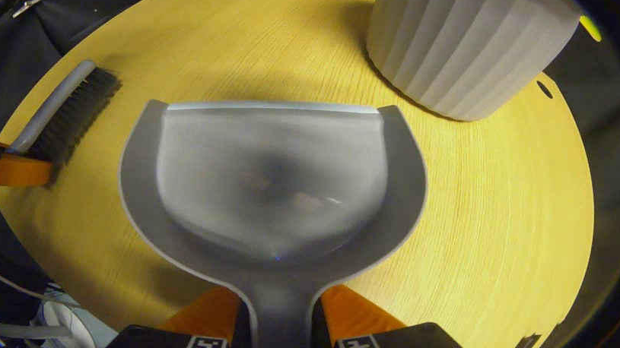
distance to the point at (265, 18) minus distance to the point at (461, 173) (cm) = 6.5
distance to the point at (303, 87) minus distance to the point at (326, 279) (cm) = 10.0
distance to the point at (205, 58) minus distance to the point at (456, 192) (cm) = 3.5
the point at (165, 310) depth from viewpoint (cm) = 12.8
est. distance the point at (326, 279) to the point at (205, 58) (cm) = 26.4
